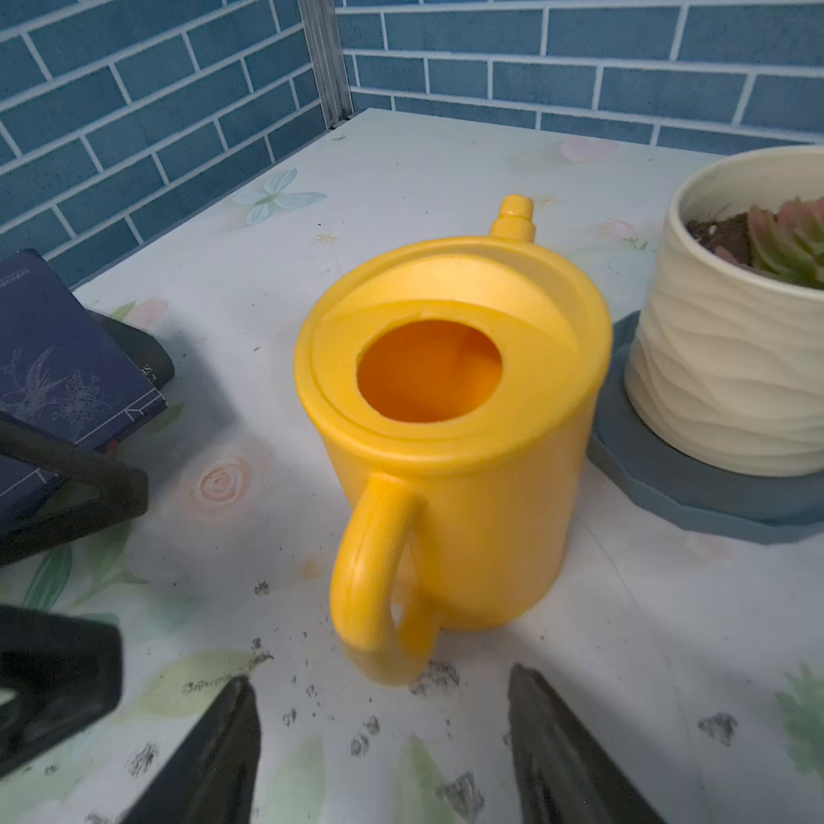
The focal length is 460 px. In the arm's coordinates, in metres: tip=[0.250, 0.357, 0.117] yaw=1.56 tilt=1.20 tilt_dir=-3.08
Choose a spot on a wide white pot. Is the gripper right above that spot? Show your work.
Wide white pot: at (770, 370)
Going straight down, the gripper lands at: (428, 775)
Error right in the image ~ 0.141 m
Error up in the image ~ 0.104 m
Image right, in the arm's axes = (cos(yaw), sin(yaw)) = (cos(1.56), sin(1.56)) = (0.011, 1.000)
Image up, in the arm's axes = (-sin(yaw), cos(yaw)) = (-1.000, 0.011)
Move = error right * image right + error up * image up = 0.141 * (0.011, 1.000) + 0.104 * (-1.000, 0.011) = (-0.102, 0.142) m
Goal = tip + move = (0.250, 0.357) + (-0.102, 0.142) = (0.148, 0.499) m
Length of the move = sqrt((-0.102)**2 + 0.142**2) = 0.175 m
Lined up (within 0.02 m)? 0.175 >= 0.02, so no
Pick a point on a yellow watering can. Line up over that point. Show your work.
Yellow watering can: at (454, 347)
Going straight down, the gripper lands at: (428, 775)
Error right in the image ~ 0.027 m
Error up in the image ~ 0.093 m
Image right, in the arm's axes = (cos(yaw), sin(yaw)) = (cos(1.56), sin(1.56)) = (0.011, 1.000)
Image up, in the arm's axes = (-sin(yaw), cos(yaw)) = (-1.000, 0.011)
Move = error right * image right + error up * image up = 0.027 * (0.011, 1.000) + 0.093 * (-1.000, 0.011) = (-0.093, 0.028) m
Goal = tip + move = (0.250, 0.357) + (-0.093, 0.028) = (0.157, 0.385) m
Length of the move = sqrt((-0.093)**2 + 0.028**2) = 0.097 m
Lined up before moving (within 0.02 m)? 0.097 >= 0.02, so no
